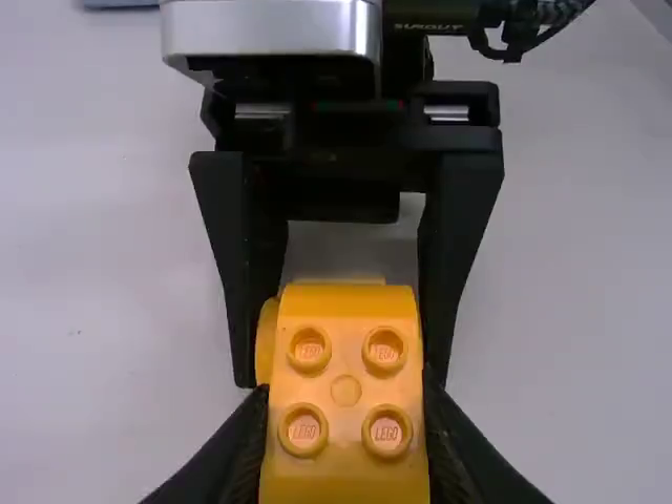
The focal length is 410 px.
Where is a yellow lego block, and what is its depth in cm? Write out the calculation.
Location: (348, 461)
Edge pixels: (270, 392), (422, 391)
Apparent size = √((422 − 270)² + (392 − 391)²) = 152 px
Real size ≈ 3.1 cm
Distance from the camera = focal length × real size ÷ apparent size = 410 × 3.1 ÷ 152 = 8.4 cm
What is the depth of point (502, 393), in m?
0.156
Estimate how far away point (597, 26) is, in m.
0.332
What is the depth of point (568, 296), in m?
0.181
